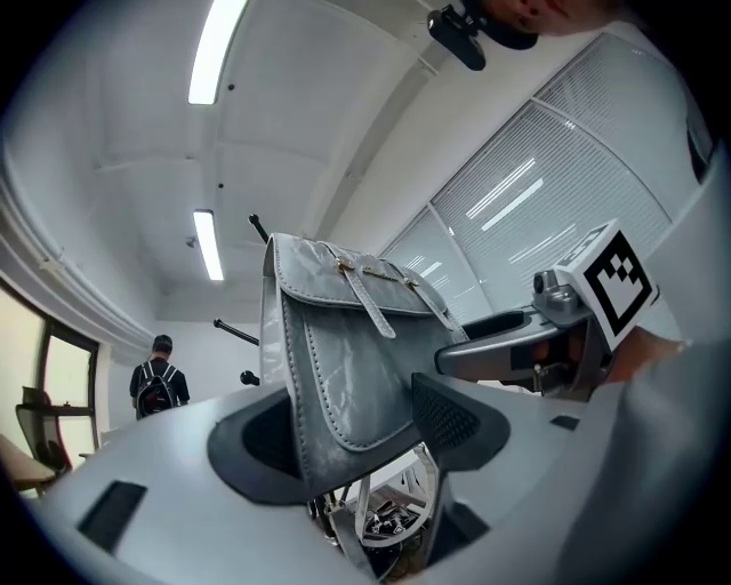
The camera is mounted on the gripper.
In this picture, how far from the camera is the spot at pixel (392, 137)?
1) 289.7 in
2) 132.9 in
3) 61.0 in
3
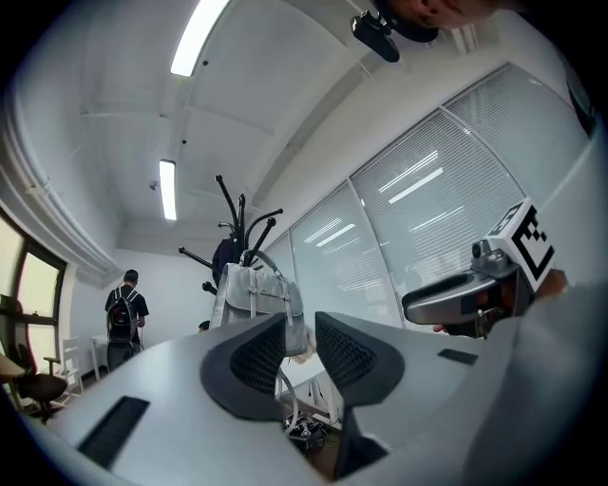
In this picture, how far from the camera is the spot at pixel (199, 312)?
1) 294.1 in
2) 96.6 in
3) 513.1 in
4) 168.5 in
2
